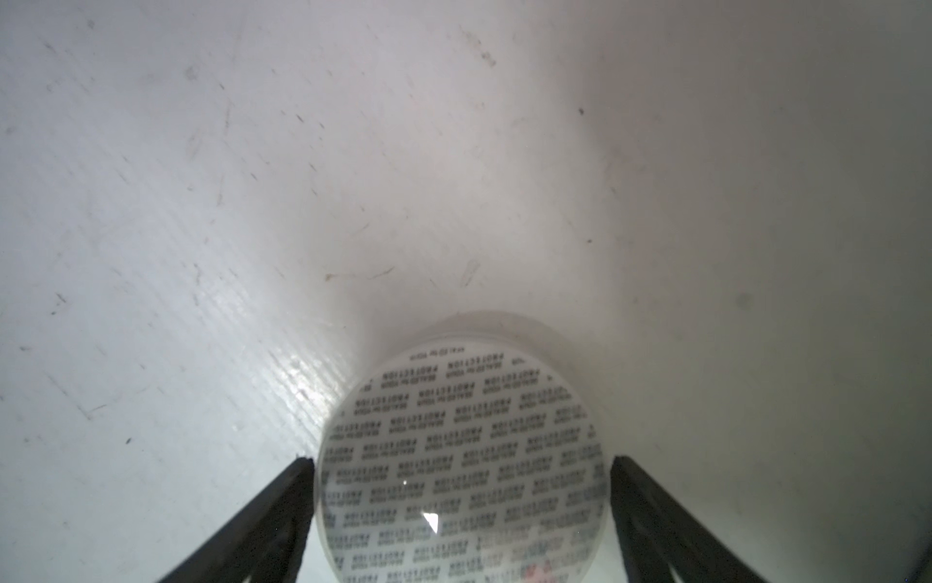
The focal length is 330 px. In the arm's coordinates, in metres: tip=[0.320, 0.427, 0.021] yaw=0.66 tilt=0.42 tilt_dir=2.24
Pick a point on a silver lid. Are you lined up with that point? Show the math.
Silver lid: at (464, 429)
Where the gripper would land: (465, 474)
Offset right in the picture ≈ -0.001 m
Offset up in the picture ≈ 0.016 m
Picture right, in the arm's axes = (cos(yaw), sin(yaw)) = (cos(0.66), sin(0.66)) = (0.790, 0.613)
Picture up, in the arm's axes = (-sin(yaw), cos(yaw)) = (-0.613, 0.790)
Move = offset right · picture right + offset up · picture up = -0.001 · (0.790, 0.613) + 0.016 · (-0.613, 0.790) = (-0.011, 0.012) m
Target = tip + move = (0.320, 0.427) + (-0.011, 0.012) = (0.309, 0.439) m
Length of the move = √((-0.011)² + 0.012²) = 0.016 m
Lined up (within 0.02 m)? 0.016 < 0.02, so yes
